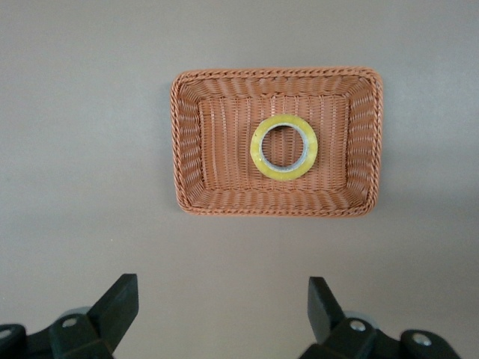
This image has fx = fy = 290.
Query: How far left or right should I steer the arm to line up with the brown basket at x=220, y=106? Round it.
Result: 0.03 m left
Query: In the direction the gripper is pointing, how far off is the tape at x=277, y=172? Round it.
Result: about 0.35 m
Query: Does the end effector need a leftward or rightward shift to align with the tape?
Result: right
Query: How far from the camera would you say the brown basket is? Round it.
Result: about 0.54 m
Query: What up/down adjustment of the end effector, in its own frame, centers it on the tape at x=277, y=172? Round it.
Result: 0.05 m up
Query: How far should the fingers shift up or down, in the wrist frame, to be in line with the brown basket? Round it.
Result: 0.17 m up
